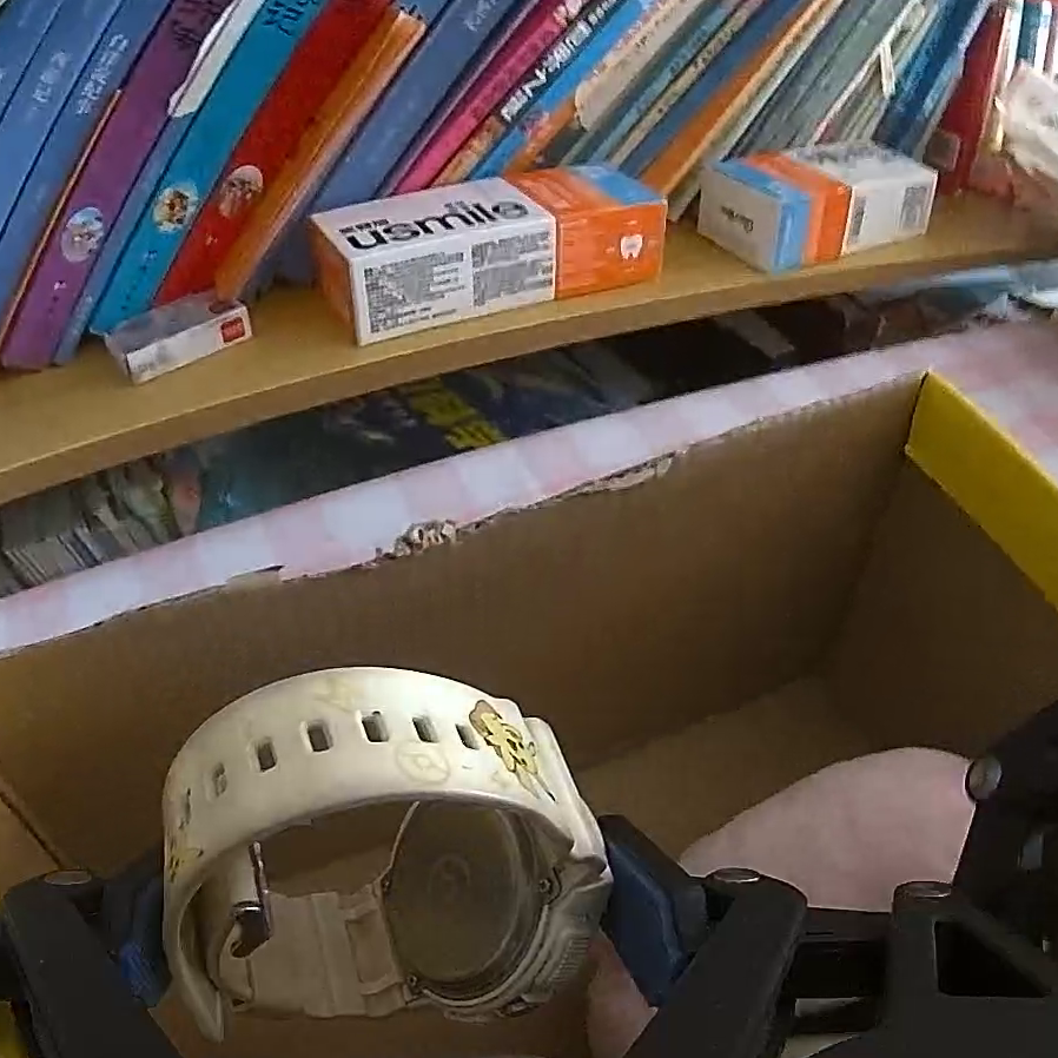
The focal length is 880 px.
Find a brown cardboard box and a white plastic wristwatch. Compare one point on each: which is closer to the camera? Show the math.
Brown cardboard box: at (747, 614), depth ~ 21.4 cm
White plastic wristwatch: at (485, 907), depth ~ 13.2 cm
Comparison: 13.2 < 21.4
Closer to the camera: white plastic wristwatch
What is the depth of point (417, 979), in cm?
13.8
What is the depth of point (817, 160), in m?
0.375
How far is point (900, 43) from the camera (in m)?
0.358
